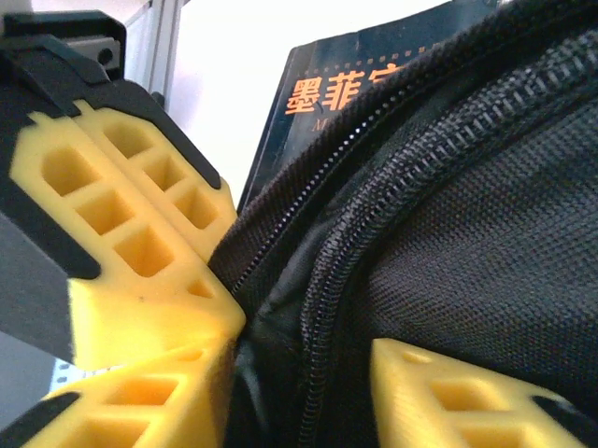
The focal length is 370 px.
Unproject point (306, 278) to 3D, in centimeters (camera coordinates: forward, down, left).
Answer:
(8.3, 1.2, -0.2)

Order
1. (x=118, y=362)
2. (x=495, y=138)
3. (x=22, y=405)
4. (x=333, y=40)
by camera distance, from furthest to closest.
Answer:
(x=22, y=405) > (x=333, y=40) > (x=118, y=362) > (x=495, y=138)

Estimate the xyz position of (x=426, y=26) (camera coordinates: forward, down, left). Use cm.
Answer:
(20.5, -11.1, -7.3)

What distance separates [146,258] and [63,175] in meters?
0.03

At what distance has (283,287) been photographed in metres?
0.08

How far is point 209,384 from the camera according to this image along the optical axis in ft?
0.23

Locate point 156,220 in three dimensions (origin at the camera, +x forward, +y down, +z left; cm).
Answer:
(8.5, -0.1, 3.3)

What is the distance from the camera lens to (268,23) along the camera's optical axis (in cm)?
33.0

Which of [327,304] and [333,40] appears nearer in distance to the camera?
[327,304]

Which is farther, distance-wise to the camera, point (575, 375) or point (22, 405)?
point (22, 405)

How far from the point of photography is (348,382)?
0.09 m

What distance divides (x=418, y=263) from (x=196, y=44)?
0.41m

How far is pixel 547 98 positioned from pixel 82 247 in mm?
86

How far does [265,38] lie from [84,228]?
30.2 cm

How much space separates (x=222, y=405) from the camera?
83 millimetres

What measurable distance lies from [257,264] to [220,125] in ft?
0.85

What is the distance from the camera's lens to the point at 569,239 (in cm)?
6.2

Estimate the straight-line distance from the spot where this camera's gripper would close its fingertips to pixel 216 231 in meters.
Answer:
0.04

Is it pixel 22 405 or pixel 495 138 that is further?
pixel 22 405

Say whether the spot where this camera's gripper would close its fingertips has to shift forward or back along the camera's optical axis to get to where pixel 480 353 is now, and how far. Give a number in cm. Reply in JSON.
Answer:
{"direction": "back", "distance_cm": 2.0}

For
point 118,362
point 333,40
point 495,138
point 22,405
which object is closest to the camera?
point 495,138

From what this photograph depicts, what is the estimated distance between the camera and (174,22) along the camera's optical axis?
1.449ft

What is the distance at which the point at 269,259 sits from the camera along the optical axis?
8.4 cm

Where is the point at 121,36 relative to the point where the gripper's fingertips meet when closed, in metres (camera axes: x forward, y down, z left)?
(0.031, -0.098, 0.062)

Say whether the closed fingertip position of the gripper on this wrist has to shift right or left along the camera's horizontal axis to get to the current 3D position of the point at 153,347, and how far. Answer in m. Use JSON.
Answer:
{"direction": "left", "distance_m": 0.034}

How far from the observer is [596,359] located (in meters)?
0.07

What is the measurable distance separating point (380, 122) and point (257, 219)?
0.03 m
